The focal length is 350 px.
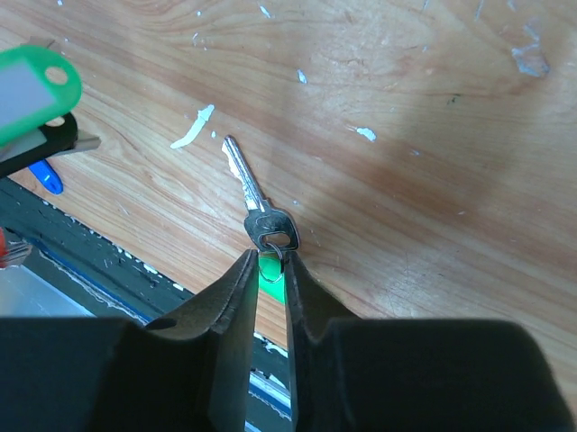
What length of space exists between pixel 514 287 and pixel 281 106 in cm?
9.5

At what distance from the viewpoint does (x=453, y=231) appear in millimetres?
110

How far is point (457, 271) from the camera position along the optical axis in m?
0.12

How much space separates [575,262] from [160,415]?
0.366 ft

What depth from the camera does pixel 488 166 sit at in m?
0.10

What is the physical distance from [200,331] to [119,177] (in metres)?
0.14

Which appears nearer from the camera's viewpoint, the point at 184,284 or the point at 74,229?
the point at 184,284

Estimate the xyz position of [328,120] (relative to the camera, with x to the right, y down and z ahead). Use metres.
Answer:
(0.014, -0.030, 0.111)

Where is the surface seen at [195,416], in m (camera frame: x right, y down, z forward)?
(-0.015, 0.034, 0.058)

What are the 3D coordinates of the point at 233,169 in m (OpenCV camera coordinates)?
(-0.021, -0.018, 0.141)

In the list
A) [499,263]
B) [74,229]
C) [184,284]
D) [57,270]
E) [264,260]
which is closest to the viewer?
[499,263]

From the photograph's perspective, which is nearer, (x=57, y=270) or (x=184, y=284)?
(x=184, y=284)

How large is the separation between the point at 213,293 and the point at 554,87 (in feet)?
0.32

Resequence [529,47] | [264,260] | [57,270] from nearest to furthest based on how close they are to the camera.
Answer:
[529,47], [264,260], [57,270]

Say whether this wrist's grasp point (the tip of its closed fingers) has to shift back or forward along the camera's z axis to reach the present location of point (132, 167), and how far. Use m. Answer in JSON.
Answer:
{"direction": "forward", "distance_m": 0.025}

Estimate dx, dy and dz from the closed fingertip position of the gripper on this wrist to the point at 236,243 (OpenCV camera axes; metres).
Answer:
(-0.017, -0.005, 0.017)

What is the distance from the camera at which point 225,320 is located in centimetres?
7.6

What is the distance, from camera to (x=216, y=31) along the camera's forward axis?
113 mm

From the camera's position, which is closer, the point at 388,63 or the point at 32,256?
the point at 388,63

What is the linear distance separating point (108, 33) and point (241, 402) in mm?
140

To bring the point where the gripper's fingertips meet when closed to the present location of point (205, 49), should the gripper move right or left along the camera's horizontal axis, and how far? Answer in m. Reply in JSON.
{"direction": "left", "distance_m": 0.021}

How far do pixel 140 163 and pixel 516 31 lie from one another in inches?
6.04

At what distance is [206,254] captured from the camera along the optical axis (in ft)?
0.60

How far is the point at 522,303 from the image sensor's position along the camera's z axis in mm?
112

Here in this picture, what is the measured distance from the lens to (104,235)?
0.752 feet

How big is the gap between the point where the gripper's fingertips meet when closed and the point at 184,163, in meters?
0.06

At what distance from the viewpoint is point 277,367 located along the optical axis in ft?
0.70
